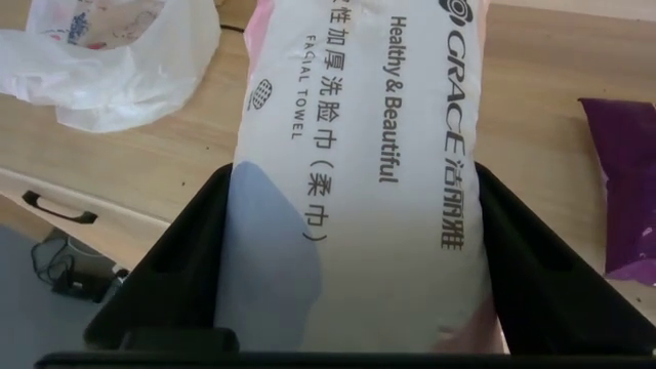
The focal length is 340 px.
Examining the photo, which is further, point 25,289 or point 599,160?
point 25,289

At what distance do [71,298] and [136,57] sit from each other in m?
1.288

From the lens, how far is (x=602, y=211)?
0.345 meters

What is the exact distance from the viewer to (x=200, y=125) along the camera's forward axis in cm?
43.5

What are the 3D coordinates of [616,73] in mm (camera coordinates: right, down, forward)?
(413, -156, 479)

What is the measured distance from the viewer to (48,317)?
1.226 meters

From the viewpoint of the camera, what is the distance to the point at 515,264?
83 mm

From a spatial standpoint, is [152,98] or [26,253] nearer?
[152,98]

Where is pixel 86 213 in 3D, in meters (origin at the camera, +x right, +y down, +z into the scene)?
(-0.333, 0.043, 0.466)

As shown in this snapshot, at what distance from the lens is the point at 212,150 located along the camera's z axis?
41.0 cm

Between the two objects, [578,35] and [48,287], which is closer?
[578,35]

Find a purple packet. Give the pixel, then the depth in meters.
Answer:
[625,195], 0.321 meters

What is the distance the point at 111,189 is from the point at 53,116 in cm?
18.6

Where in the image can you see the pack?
(349, 185)

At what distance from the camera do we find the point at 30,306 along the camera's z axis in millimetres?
1254

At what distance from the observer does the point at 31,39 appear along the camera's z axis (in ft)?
1.106

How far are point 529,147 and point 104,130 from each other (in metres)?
0.525

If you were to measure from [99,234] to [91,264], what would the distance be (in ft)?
3.199

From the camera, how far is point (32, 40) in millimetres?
337
